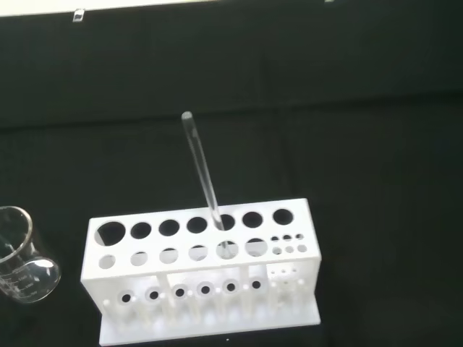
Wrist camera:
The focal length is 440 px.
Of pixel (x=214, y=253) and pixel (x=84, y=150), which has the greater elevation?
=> Pixel (x=214, y=253)
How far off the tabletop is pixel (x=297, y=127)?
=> 0.0 centimetres
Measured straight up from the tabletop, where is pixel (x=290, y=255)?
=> 9.0 centimetres
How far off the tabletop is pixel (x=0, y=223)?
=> 7.9 centimetres
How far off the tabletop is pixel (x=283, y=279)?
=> 1.7 centimetres
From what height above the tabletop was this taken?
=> 46.3 centimetres
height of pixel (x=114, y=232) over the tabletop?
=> 7.3 centimetres
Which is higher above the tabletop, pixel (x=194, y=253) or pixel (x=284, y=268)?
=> Pixel (x=194, y=253)
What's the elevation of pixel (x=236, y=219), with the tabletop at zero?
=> 8.9 centimetres
